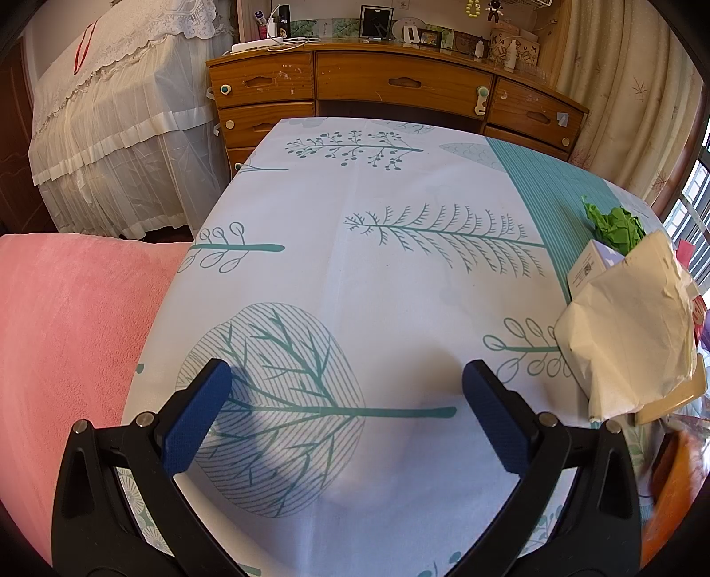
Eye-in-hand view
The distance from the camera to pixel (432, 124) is 66.7 cm.
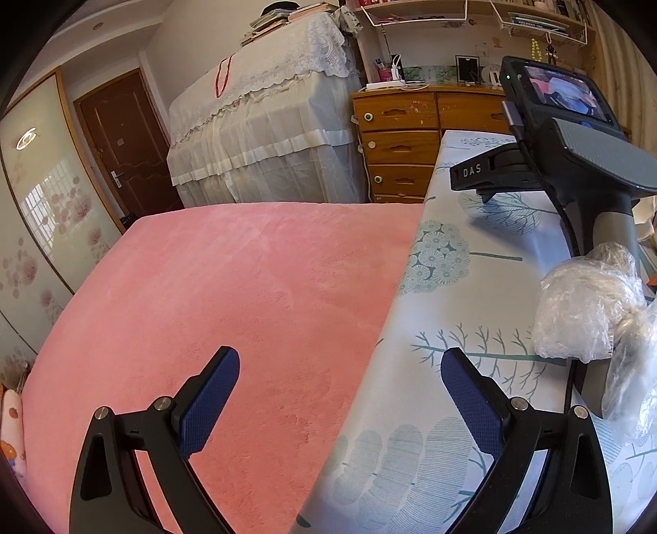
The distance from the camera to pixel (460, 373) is 8.3 cm.
